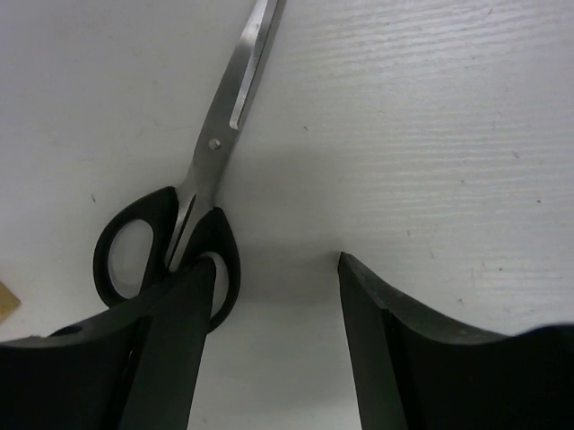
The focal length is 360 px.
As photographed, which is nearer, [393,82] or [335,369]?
[393,82]

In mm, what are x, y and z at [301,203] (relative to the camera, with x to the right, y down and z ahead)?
(5, -6, 147)

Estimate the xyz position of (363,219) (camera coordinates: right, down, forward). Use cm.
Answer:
(3.1, 0.1, 14.6)

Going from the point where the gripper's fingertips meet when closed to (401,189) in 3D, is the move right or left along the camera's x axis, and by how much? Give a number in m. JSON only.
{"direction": "right", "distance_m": 0.050}

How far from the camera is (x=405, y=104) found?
0.133 m

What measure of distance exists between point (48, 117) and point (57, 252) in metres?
0.061

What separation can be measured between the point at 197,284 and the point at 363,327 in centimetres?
5.7

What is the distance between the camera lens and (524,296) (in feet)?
0.488

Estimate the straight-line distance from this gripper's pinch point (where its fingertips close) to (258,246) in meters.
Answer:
0.011

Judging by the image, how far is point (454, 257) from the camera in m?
0.147

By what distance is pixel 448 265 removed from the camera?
148 millimetres

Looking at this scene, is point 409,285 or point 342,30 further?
point 409,285

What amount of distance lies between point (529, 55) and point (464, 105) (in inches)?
1.05

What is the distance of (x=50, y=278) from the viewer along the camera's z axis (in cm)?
16.7

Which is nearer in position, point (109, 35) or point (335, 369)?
point (109, 35)

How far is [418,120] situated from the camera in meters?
0.134

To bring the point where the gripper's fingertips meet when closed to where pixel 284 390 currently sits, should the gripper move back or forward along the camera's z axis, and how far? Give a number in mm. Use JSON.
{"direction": "forward", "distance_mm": 23}

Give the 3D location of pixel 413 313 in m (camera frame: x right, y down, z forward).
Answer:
(0.029, 0.023, 0.082)

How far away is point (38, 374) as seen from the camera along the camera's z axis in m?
0.048

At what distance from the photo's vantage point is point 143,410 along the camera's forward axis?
77 mm

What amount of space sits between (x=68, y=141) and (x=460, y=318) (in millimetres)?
185

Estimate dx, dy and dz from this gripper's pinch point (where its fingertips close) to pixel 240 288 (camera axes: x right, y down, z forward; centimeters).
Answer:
(-1.6, 1.2, 1.0)

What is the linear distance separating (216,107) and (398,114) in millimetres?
70

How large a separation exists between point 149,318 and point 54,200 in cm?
10.8

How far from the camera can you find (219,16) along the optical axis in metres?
0.131
